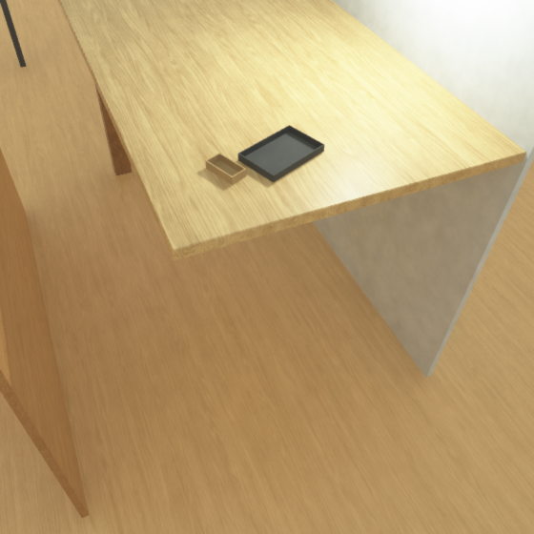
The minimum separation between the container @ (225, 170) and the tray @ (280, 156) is 2.6 cm.
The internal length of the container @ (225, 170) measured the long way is 7.3 cm.
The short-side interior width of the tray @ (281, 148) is 10.1 cm.
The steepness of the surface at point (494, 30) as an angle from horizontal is 90 degrees.
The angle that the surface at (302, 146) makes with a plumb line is 89 degrees.
